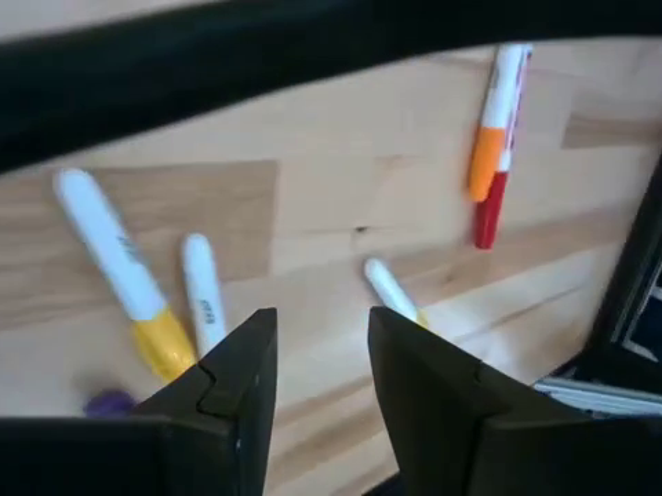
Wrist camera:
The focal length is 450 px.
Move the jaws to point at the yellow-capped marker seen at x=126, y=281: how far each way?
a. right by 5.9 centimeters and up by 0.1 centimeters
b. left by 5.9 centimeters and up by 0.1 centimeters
b
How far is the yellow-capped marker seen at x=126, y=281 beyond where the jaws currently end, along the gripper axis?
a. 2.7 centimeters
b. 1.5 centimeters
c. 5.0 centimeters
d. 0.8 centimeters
a
